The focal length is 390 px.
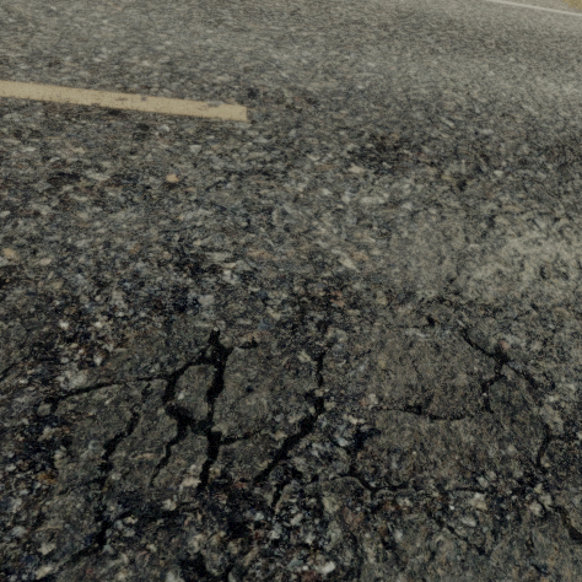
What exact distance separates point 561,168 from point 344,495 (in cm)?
281

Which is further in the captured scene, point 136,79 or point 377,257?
point 136,79

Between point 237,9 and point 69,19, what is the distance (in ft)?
4.71

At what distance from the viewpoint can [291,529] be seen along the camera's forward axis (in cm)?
129

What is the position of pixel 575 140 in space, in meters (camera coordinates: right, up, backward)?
(2.26, 1.18, -3.11)

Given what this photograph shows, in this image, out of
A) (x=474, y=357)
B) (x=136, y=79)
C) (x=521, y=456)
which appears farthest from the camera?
(x=136, y=79)

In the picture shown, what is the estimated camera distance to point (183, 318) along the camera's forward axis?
1719 millimetres

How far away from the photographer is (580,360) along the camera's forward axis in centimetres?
184

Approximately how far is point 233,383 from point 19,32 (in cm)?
308

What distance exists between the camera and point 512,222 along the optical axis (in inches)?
94.0

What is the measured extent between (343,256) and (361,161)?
846 millimetres

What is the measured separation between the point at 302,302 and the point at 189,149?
1.24 metres

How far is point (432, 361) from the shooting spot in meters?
1.74

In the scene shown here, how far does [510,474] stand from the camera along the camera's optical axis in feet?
4.86

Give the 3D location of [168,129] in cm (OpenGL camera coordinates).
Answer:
(-74, 97, -250)

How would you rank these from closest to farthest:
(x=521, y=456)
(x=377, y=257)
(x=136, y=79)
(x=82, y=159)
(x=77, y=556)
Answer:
(x=77, y=556) < (x=521, y=456) < (x=377, y=257) < (x=82, y=159) < (x=136, y=79)

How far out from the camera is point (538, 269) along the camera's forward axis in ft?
7.11

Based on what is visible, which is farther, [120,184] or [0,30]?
[0,30]

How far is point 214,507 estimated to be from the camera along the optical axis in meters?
1.31

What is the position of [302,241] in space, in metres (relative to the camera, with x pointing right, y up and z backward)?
(0.07, 0.25, -2.08)

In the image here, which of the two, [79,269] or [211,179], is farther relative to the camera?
[211,179]

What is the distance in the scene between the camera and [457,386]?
5.52 feet

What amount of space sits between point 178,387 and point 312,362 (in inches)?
21.7
